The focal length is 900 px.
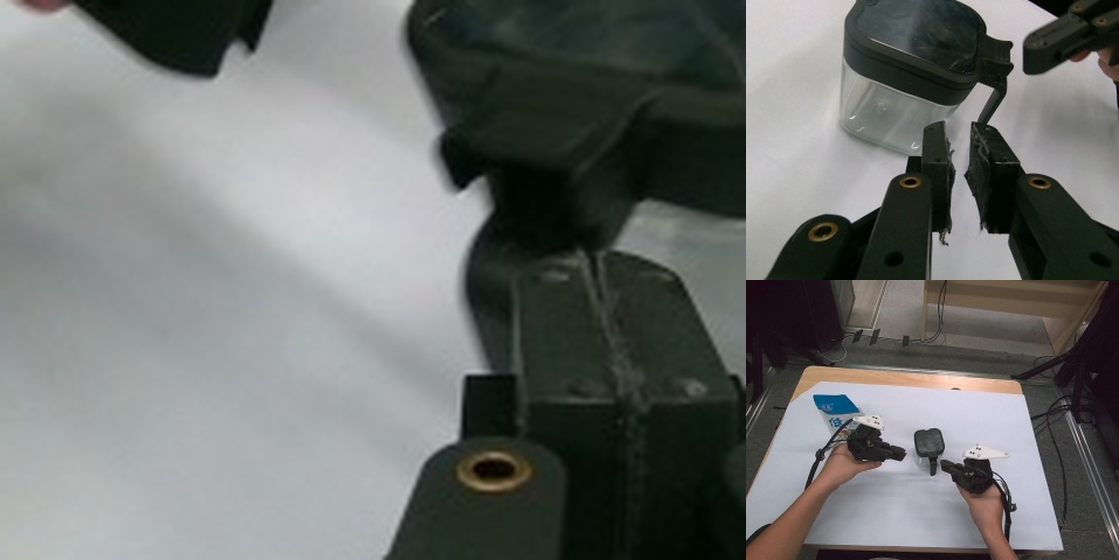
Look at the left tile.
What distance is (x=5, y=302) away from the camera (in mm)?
281

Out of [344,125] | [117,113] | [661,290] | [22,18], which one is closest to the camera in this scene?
[661,290]

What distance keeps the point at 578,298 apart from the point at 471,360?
4.57 inches

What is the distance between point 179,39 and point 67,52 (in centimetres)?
20.2

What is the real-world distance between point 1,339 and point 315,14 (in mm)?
147

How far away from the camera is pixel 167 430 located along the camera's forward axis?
229 mm

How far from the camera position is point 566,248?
0.11 metres

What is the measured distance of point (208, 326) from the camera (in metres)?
0.24

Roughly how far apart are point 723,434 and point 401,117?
0.21 m

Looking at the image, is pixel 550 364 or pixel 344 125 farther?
pixel 344 125

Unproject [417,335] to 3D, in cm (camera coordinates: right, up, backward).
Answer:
(1.2, -1.3, -21.8)

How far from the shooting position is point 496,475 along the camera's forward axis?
0.07m

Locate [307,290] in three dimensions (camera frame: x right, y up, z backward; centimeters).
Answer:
(-1.6, -0.3, -24.1)

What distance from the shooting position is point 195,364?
9.40 inches

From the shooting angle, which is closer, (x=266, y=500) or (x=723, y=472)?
(x=723, y=472)

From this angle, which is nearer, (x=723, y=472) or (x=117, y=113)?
(x=723, y=472)

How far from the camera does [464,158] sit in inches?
4.33

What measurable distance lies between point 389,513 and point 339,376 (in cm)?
3.9

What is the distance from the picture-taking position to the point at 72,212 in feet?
0.97

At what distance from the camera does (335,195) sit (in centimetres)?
25.9

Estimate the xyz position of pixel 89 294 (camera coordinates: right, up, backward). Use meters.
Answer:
(-0.079, -0.004, -0.271)

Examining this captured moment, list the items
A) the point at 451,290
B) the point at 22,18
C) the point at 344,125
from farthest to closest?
the point at 22,18 → the point at 344,125 → the point at 451,290

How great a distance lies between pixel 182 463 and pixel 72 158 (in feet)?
0.45
